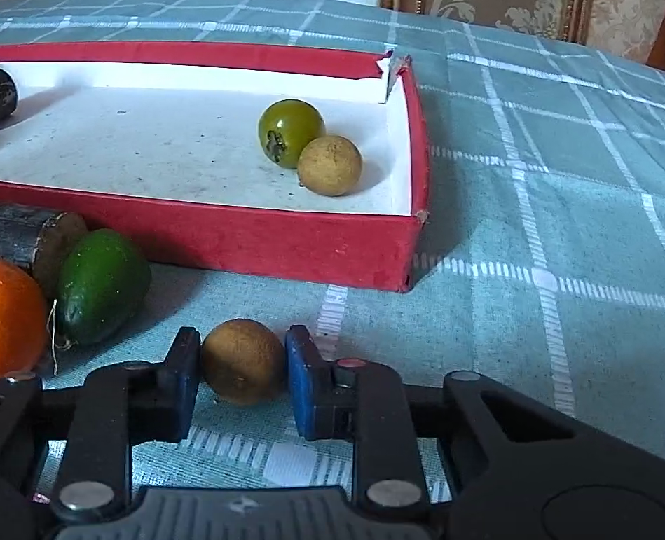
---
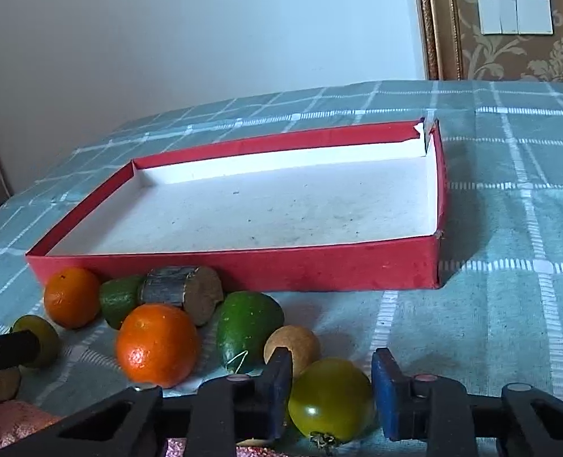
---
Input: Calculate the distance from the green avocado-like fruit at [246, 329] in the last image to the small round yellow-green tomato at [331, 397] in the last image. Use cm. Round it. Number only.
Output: 7
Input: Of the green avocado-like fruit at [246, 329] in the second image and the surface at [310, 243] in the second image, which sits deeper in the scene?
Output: surface at [310, 243] in the second image
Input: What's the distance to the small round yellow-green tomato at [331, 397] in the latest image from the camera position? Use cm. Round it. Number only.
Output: 13
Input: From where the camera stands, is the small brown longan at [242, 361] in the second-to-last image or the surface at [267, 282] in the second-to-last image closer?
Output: small brown longan at [242, 361] in the second-to-last image
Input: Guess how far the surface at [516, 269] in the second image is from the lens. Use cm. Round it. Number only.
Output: 22
